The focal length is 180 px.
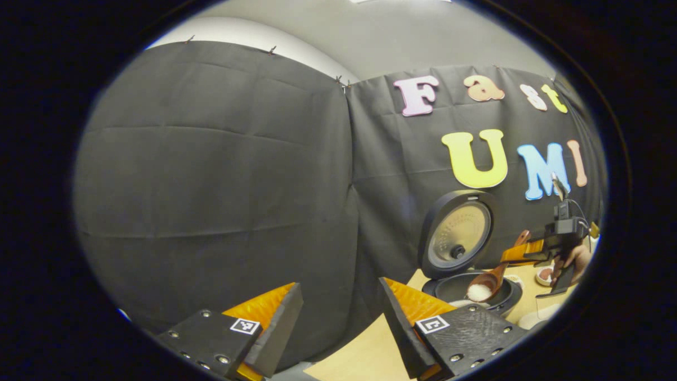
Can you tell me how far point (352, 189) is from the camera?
1004 millimetres

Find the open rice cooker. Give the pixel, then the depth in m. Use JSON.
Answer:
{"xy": [448, 288], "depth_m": 0.328}

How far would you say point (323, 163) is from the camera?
2.884ft

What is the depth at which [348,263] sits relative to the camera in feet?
2.89

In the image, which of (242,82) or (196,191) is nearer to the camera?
(196,191)

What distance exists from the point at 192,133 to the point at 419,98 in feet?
3.76

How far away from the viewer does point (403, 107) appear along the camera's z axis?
919mm

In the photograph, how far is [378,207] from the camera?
0.93 meters

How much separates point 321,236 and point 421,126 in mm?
834

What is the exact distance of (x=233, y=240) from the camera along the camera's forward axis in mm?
501

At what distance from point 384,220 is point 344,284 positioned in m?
0.45

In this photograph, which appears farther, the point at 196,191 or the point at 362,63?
the point at 362,63

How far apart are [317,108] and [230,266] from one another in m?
0.96

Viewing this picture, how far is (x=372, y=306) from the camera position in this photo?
93.1 cm

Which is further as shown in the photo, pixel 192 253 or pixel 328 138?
pixel 328 138

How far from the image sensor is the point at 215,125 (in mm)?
490

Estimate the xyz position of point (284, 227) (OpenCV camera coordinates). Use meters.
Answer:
(-0.212, 0.164, 0.660)

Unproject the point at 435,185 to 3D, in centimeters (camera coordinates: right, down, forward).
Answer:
(47.8, -3.1, 78.5)
